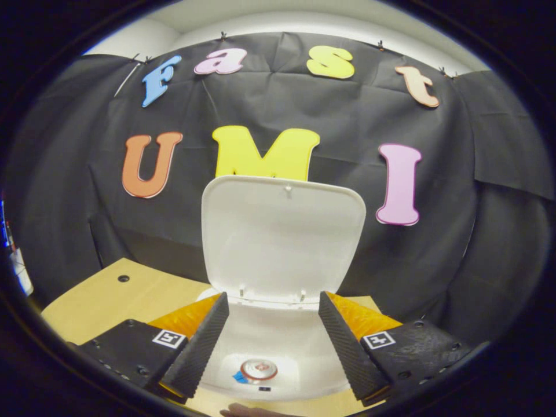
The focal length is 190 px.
Operator: What's the range from the camera to the point at column 205, row 183, in inches? Tell me briefly.
Robot: About 22.7in from the camera.
Operator: I'd like to know which is nearer the camera: the point at column 333, row 123 or the point at column 328, row 303. Tell me briefly.
Robot: Looks like the point at column 328, row 303.
Operator: Distance from camera: which is greater, the point at column 296, row 227 or the point at column 399, row 106? Tell me briefly.
Robot: The point at column 399, row 106 lies farther out.
